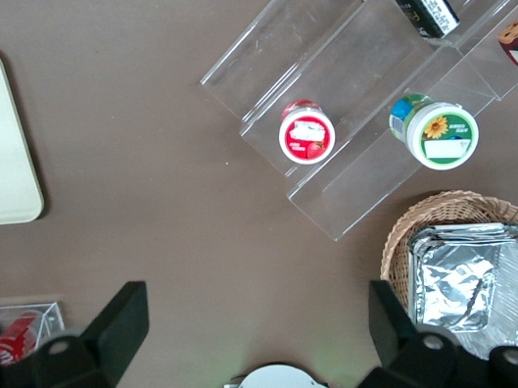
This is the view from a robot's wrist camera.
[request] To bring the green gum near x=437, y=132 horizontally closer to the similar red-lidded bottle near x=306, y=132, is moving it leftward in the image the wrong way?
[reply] no
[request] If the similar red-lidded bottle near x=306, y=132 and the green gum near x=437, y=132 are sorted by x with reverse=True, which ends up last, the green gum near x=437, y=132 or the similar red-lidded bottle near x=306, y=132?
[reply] the similar red-lidded bottle
